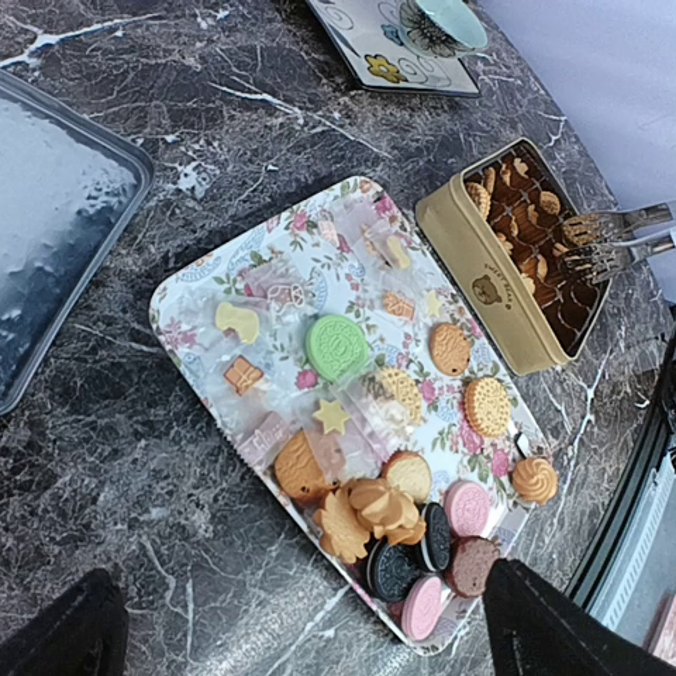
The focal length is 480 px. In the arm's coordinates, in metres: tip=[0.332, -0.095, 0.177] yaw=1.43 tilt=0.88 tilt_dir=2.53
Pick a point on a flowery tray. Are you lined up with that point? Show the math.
Flowery tray: at (316, 249)
Where the gripper would land if it went straight down: (154, 540)
Offset right in the picture ≈ 0.096 m
Offset up in the picture ≈ 0.186 m
Picture right, in the arm's axes = (cos(yaw), sin(yaw)) = (cos(1.43), sin(1.43)) = (0.140, 0.990)
Picture up, in the arm's axes = (-sin(yaw), cos(yaw)) = (-0.990, 0.140)
Move = offset right × picture right + offset up × picture up = 0.096 × (0.140, 0.990) + 0.186 × (-0.990, 0.140) = (-0.171, 0.121) m
Goal = tip + move = (0.332, -0.095) + (-0.171, 0.121) = (0.161, 0.026) m
Distance to move = √((-0.171)² + 0.121²) = 0.209 m
Lined up (within 0.02 m)? 0.209 ≥ 0.02, so no
